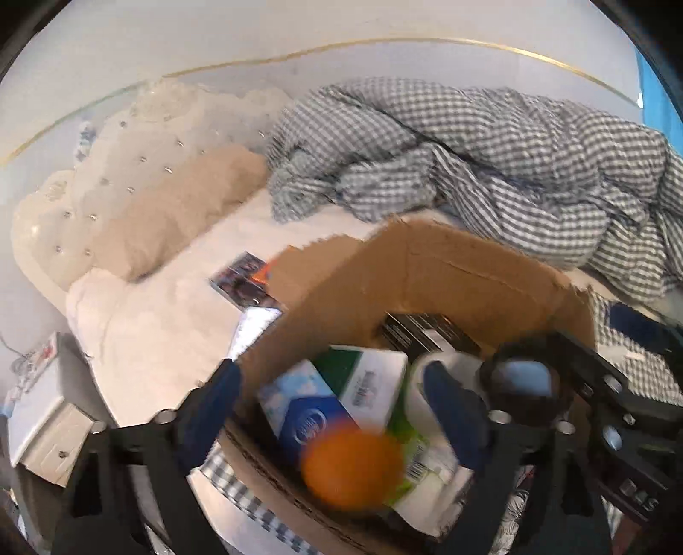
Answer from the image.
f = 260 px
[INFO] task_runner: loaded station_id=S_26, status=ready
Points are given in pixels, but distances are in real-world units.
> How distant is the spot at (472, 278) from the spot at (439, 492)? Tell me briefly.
~0.226 m
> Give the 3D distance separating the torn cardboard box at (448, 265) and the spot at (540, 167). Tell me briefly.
roughly 0.321 m
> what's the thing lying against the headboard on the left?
It's a long beige pillow.
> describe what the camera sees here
A gripper is reaching toward an open cardboard box of mixed items on a bed, with bedding piled up behind it.
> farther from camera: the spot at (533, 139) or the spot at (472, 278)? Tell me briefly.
The spot at (533, 139) is further.
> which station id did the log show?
S_26
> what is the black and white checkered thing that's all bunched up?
It's a crumpled blanket or duvet.
